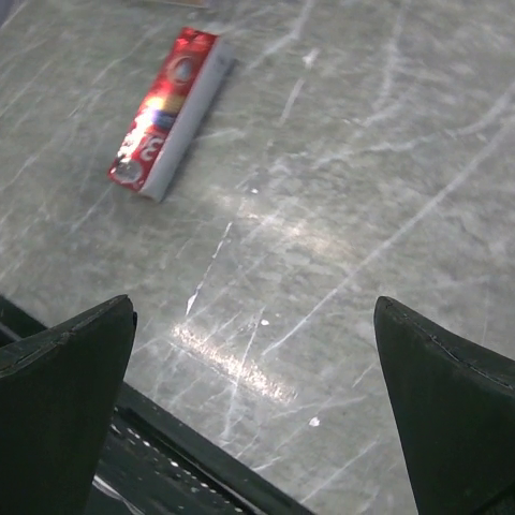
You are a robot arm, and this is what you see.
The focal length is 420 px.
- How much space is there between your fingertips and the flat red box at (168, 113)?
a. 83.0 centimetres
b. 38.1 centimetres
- b
